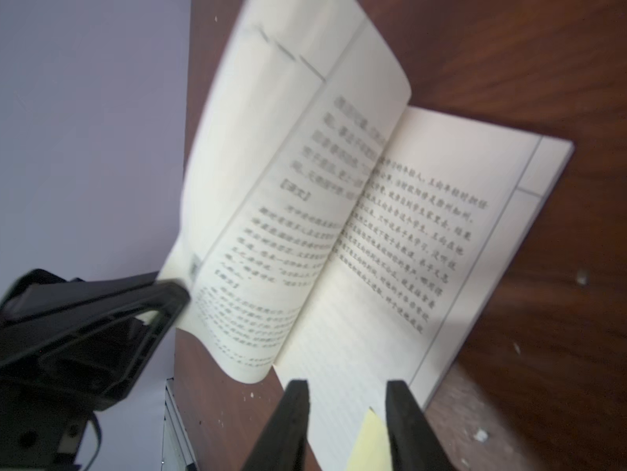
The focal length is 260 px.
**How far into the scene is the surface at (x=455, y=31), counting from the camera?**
Its depth is about 0.106 m.

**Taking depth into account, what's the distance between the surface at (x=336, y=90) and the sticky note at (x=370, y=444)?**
Roughly 0.150 m.

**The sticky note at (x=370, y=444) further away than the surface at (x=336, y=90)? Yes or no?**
yes

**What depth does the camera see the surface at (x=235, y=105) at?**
I'd say 0.095 m.

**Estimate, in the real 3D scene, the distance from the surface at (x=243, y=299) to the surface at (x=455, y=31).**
About 0.148 m, straight-line.

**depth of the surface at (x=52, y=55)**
0.430 m.

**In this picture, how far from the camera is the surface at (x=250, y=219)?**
It's roughly 0.113 m from the lens.

